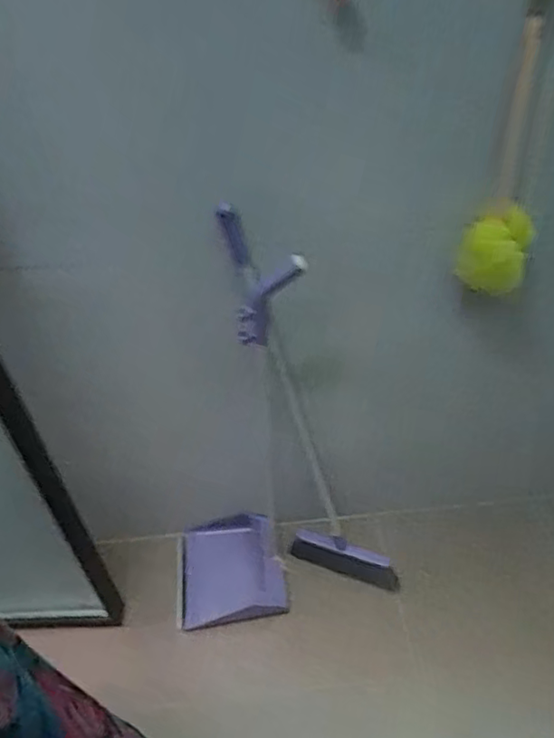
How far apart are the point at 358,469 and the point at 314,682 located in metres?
0.479

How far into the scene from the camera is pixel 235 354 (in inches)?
40.28

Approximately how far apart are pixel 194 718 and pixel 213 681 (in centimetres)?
7.4

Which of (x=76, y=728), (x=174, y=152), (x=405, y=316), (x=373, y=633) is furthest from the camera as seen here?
(x=373, y=633)

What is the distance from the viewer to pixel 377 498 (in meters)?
1.428

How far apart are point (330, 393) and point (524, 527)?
582 mm

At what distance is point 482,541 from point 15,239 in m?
1.204

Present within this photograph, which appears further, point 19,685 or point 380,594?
point 380,594

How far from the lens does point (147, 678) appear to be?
3.827 ft

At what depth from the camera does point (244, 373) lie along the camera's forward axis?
104.3 cm

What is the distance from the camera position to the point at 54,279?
3.287 ft

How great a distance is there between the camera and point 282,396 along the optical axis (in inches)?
43.30

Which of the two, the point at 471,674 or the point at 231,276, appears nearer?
the point at 231,276

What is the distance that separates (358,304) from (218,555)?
693mm

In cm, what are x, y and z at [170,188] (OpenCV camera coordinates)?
(-16.3, -27.6, 85.7)

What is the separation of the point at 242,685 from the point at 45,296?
88.0 cm

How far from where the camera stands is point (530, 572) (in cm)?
129.5

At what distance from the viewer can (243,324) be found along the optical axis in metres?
0.860

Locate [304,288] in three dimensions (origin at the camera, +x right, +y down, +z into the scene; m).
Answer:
(0.044, -0.129, 0.895)

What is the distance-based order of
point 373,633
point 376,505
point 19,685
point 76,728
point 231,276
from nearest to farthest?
point 19,685 < point 76,728 < point 231,276 < point 373,633 < point 376,505

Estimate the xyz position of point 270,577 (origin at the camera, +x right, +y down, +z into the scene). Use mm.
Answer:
(-15, 466, 1251)

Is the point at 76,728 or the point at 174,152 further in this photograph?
the point at 174,152

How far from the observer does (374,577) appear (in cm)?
125.5
